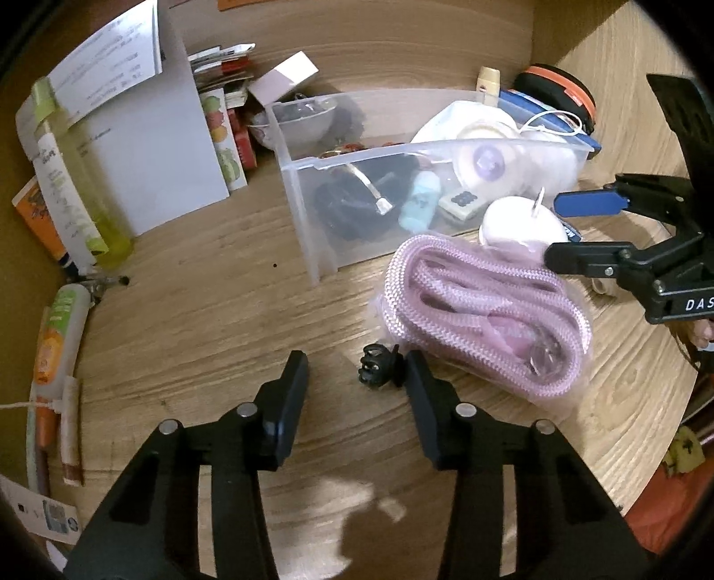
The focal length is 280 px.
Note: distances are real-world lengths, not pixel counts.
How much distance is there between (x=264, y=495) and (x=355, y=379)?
0.235 feet

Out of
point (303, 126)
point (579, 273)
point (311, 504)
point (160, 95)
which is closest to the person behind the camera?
point (311, 504)

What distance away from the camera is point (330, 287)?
0.16 meters

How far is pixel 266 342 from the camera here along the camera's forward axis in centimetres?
14.1

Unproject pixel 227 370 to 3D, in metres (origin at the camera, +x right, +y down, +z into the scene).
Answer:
(-0.069, 0.044, 0.131)

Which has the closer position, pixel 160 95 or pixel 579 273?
pixel 579 273

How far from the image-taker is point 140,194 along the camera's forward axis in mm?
197

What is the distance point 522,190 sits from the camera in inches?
6.64

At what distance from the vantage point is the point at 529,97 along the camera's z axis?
0.29 m

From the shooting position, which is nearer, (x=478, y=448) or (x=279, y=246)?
(x=478, y=448)

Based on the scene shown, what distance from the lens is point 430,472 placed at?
0.10m

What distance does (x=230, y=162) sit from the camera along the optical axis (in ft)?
0.75

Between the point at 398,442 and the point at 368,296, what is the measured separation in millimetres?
82

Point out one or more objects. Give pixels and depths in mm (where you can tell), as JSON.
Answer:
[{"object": "small blue bottle", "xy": [420, 201], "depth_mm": 146}, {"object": "wooden tabletop", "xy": [201, 321], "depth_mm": 151}, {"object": "black hair clip", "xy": [377, 368], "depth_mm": 116}, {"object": "bagged pink rope", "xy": [482, 308]}]

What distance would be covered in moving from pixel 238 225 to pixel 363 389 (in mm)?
168

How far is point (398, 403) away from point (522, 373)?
0.187ft

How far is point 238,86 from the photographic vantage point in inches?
7.57

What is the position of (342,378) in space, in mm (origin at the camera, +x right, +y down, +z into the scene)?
(-7, 43, 127)
